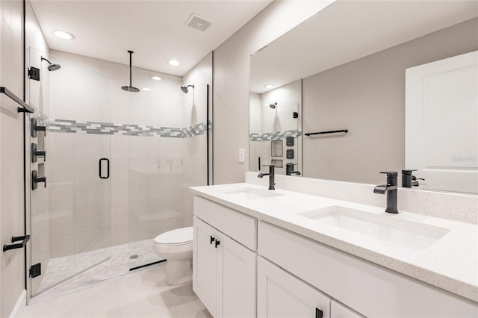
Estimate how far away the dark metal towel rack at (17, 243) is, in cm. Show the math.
Endpoints: (3, 245), (29, 239)
Actual size ≈ 16.5 cm
Size in the image = √((29 − 3)² + (245 − 239)²) = 27 px
Focal length ≈ 220 px
Depth = focal length × actual size ÷ size in the image = 220 × 16.5 ÷ 27 = 134.4 cm
